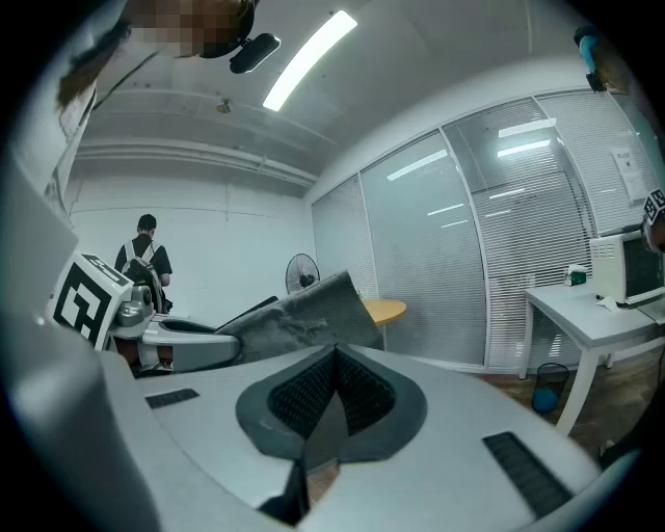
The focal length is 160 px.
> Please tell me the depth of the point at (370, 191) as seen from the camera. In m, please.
Around 1.81 m.
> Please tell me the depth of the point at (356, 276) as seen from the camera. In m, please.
Around 2.01 m.
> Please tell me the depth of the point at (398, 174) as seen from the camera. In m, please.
Around 1.53 m.
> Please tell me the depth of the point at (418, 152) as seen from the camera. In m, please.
Around 1.33 m.
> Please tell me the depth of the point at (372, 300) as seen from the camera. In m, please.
Around 1.62 m.
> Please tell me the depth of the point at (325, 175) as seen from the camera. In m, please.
Around 2.38 m.
